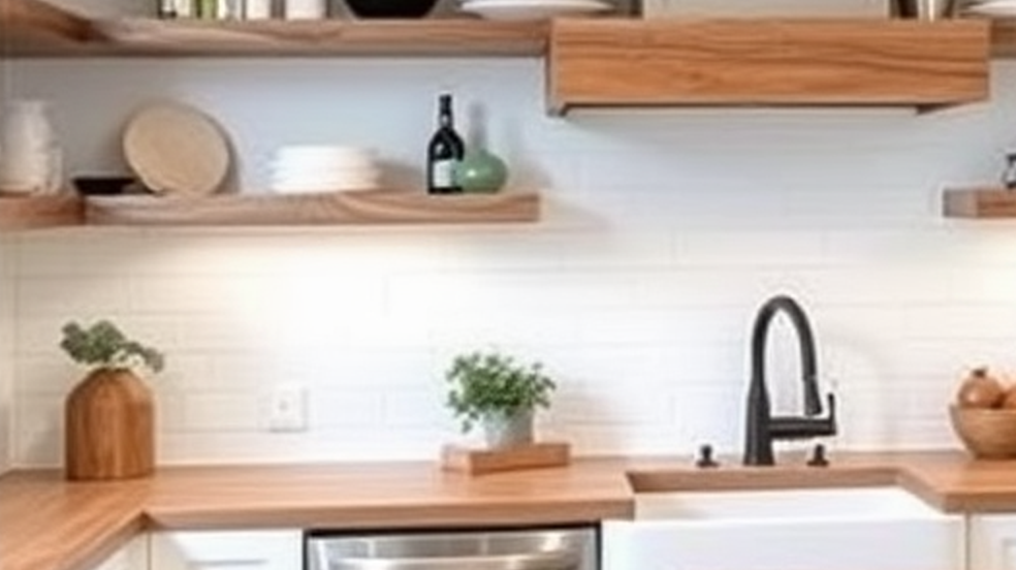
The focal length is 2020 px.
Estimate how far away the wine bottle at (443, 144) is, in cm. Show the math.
Edges: (445, 93), (445, 195)
Actual span ≈ 22.1 cm
Span in pixels = 195 - 93 = 102 px
Distance from the camera = focal length * actual span / span in pixels = 2020 * 22.1 / 102 = 437.7 cm
